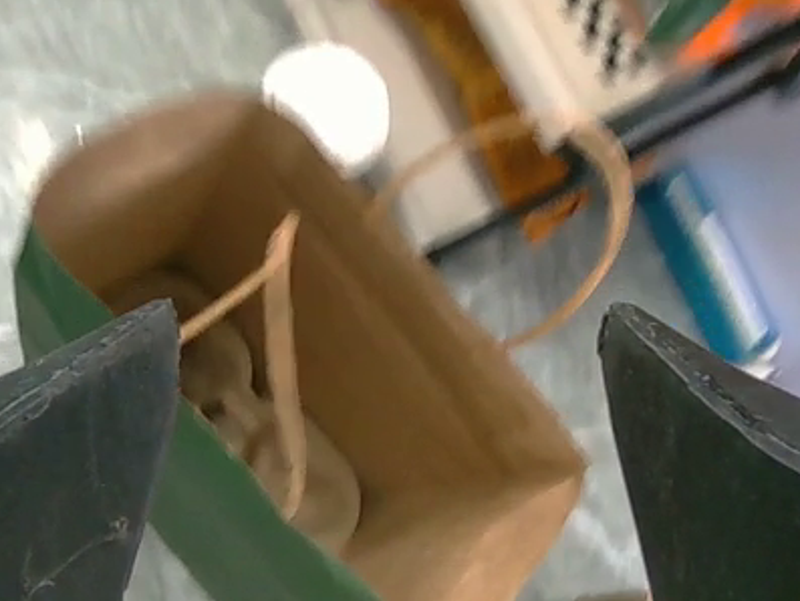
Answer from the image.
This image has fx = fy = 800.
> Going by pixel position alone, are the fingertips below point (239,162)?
Yes.
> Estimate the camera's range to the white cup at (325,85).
523 mm.
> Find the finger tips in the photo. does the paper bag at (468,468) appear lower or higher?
Lower.
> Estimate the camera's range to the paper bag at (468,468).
392 mm.
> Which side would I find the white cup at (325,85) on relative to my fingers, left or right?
Left.
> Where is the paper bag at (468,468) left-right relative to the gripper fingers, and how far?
Right 30 mm.
